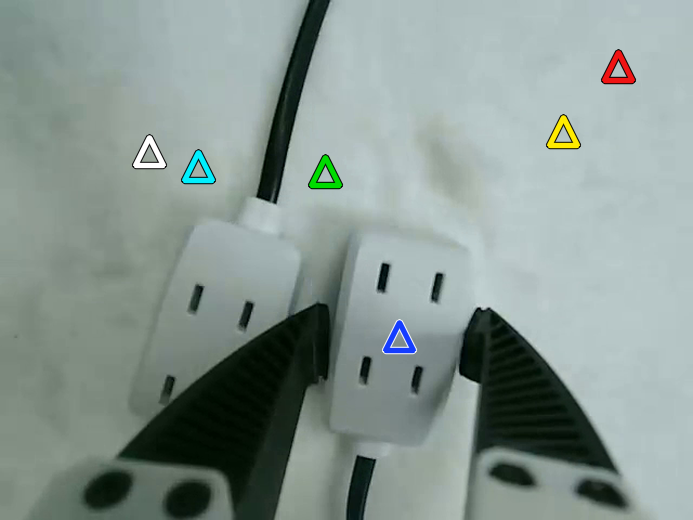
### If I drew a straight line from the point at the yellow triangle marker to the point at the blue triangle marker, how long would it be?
around 63 mm

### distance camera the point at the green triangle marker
around 120 mm

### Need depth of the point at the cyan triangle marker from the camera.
around 120 mm

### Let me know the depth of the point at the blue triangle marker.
around 109 mm

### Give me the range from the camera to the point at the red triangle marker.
around 114 mm

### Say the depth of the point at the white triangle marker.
around 120 mm

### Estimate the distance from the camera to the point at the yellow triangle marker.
around 118 mm

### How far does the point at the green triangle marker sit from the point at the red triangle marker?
around 72 mm

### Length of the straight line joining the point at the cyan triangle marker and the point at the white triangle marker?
around 12 mm

